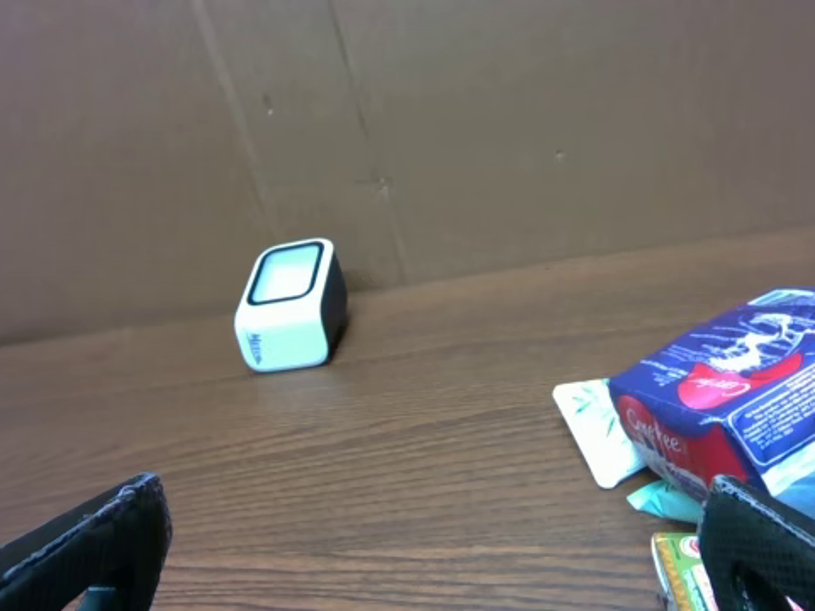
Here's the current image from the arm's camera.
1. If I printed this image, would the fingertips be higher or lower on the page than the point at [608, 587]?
higher
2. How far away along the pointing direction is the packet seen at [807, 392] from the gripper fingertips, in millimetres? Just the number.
96
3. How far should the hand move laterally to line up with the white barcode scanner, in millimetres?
134 left
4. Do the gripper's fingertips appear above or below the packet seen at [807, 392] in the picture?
below
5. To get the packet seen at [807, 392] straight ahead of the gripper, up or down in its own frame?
down
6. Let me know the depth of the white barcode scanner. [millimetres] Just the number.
516
